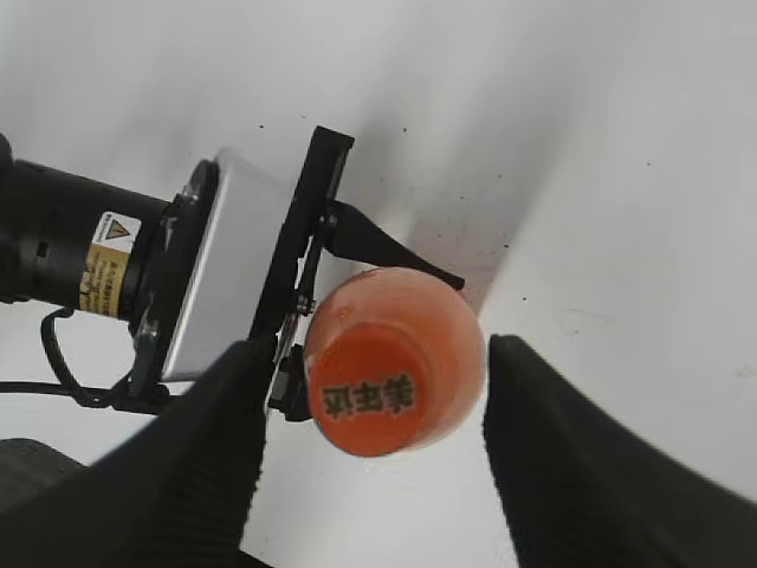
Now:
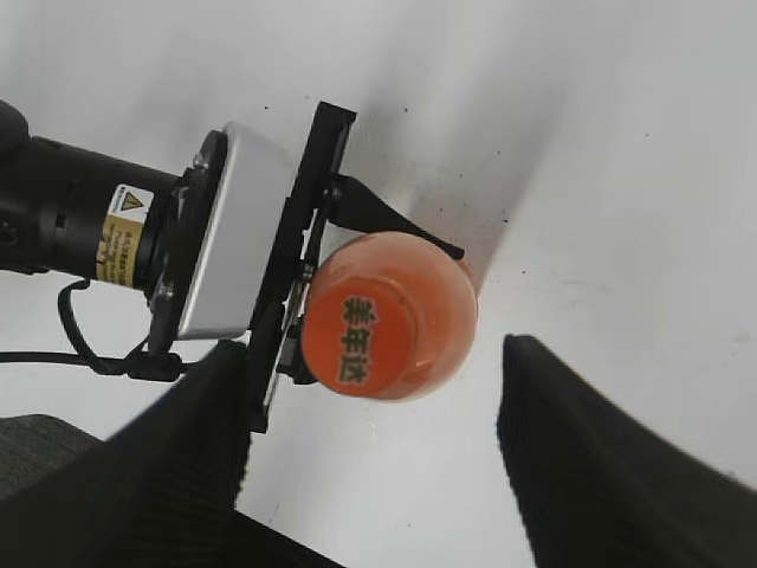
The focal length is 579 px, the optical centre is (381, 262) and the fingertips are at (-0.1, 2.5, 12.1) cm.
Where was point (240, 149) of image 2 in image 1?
[232, 180]
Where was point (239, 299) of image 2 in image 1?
[233, 327]
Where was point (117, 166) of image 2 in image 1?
[103, 191]
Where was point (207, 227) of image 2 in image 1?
[196, 261]
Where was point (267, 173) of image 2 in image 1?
[260, 206]
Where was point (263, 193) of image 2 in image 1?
[255, 227]
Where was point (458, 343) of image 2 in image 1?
[469, 388]
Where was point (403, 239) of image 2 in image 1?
[408, 278]
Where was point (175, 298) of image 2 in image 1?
[159, 338]
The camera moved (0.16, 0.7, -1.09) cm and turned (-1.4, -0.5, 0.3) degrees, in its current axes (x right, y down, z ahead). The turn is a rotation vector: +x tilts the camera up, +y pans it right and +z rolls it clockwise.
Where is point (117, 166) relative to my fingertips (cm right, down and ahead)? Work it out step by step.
In image 1: (103, 191)
Lens distortion: small
Corrected for the turn = (103, 191) rotated by (1.4, 0.5, -0.3) degrees = (108, 178)
Shift in y = 178 - 166 = 12 px
Pixels from centre = 178 - 262 = -84 px
Depth = (focal length * move down - pixels from centre * move ahead) / shift = (579 * 0.7 - (-84) * (-1.09)) / 12 = (405.3 - 91.56) / 12 = 313.74 / 12 = 26.1 cm
Right of the camera = (x - centre x) * depth / focal length = (117 - 381) * 26.1 / 579 = -11.9 cm
Down from the camera = (y - centre y) * depth / focal length = (166 - 262) * 26.1 / 579 = -4.3 cm
Offset = (right, down, depth) - fingertips = (-11.9, -4.3, 26.1) - (-0.1, 2.5, 12.1) = (-11.8, -6.8, 14.0) cm
Would closing now pinch that exact spot? no
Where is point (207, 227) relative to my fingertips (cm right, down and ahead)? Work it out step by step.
In image 1: (196, 261)
Lens distortion: small
Corrected for the turn = (196, 261) rotated by (1.4, 0.5, -0.3) degrees = (201, 248)
Shift in y = 248 - 227 = 21 px
Pixels from centre = 248 - 262 = -14 px
Depth = (focal length * move down - pixels from centre * move ahead) / shift = (579 * 0.7 - (-14) * (-1.09)) / 21 = (405.3 - 15.26) / 21 = 390.04 / 21 = 18.6 cm
Right of the camera = (x - centre x) * depth / focal length = (207 - 381) * 18.6 / 579 = -5.6 cm
Down from the camera = (y - centre y) * depth / focal length = (227 - 262) * 18.6 / 579 = -1.1 cm
Offset = (right, down, depth) - fingertips = (-5.6, -1.1, 18.6) - (-0.1, 2.5, 12.1) = (-5.5, -3.6, 6.5) cm
Would closing now pinch that exact spot? no
